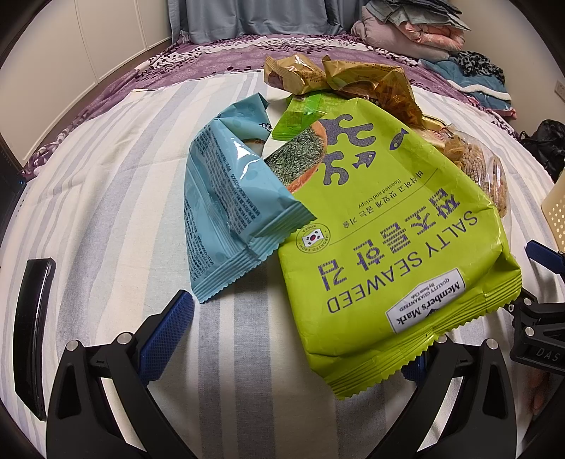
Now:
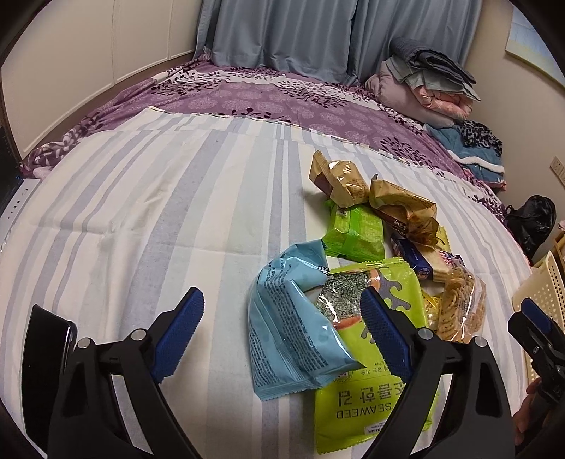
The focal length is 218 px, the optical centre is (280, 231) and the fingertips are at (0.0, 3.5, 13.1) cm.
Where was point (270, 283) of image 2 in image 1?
[198, 134]
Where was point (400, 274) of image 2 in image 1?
[347, 107]
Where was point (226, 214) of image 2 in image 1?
[186, 131]
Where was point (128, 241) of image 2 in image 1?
[96, 173]
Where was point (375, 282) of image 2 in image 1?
[318, 129]
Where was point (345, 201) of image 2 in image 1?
[297, 85]
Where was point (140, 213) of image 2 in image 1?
[109, 152]
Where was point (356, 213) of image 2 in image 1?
[316, 98]
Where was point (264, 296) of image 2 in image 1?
[194, 152]
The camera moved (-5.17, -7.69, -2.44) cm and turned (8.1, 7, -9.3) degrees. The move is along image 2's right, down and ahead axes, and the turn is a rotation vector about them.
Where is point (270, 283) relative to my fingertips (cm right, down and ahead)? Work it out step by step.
Same point in image 1: (198, 134)
Lens distortion: too large to triangulate
Estimated depth ≈ 13.5 cm
Right of the camera = (x - centre x) · depth / focal length = (270 - 280) · 13.5 / 218 = -0.6 cm
Down from the camera = (y - centre y) · depth / focal length = (283 - 231) · 13.5 / 218 = 3.2 cm
Offset = (right, down, depth) - fingertips = (-0.6, 3.2, 13.5) - (0.0, 3.5, 13.1) = (-0.6, -0.3, 0.4) cm
Between the fingers? yes
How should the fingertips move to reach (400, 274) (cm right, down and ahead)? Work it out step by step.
Same point in image 1: (347, 107)
Lens distortion: too large to triangulate
Estimated depth ≈ 14.5 cm
Right of the camera ≈ 9.1 cm
Down from the camera ≈ 3.3 cm
Offset = (right, down, depth) - fingertips = (9.1, 3.3, 14.5) - (0.0, 3.5, 13.1) = (9.1, -0.2, 1.4) cm
Between the fingers? no
